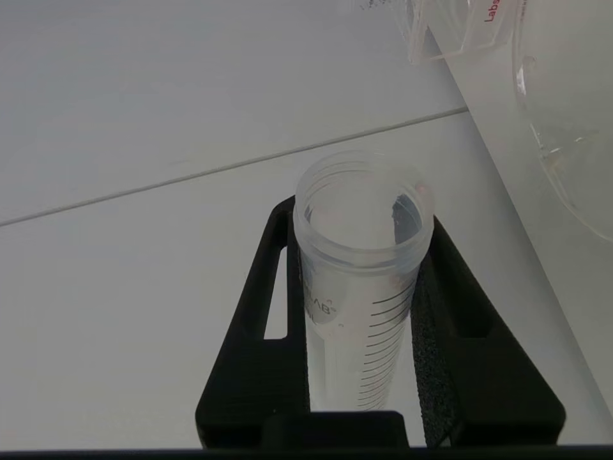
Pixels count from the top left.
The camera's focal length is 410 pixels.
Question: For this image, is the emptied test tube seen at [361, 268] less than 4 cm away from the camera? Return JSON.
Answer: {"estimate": false}

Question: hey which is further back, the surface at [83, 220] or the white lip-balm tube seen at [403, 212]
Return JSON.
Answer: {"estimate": null}

